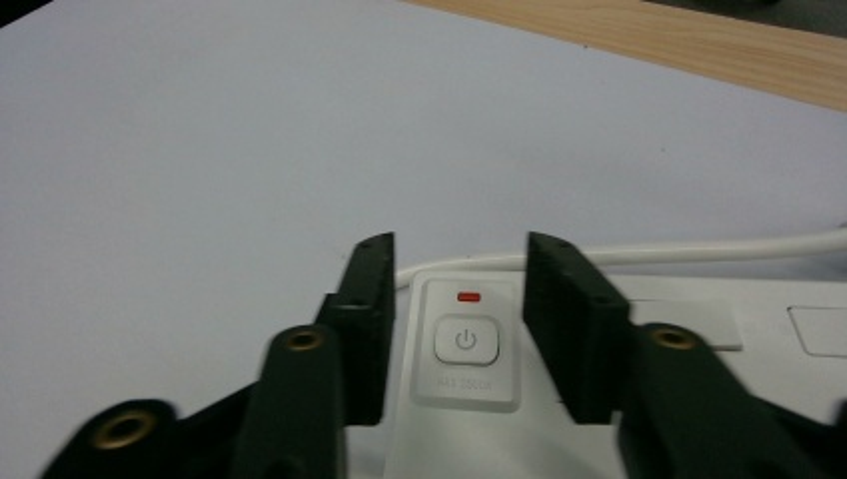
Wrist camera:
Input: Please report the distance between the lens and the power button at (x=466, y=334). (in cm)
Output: about 12.2 centimetres
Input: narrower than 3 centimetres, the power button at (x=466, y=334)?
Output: yes
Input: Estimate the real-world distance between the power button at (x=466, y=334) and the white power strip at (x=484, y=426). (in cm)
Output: about 2.4 centimetres
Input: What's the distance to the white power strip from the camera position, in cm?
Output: about 10.9 centimetres
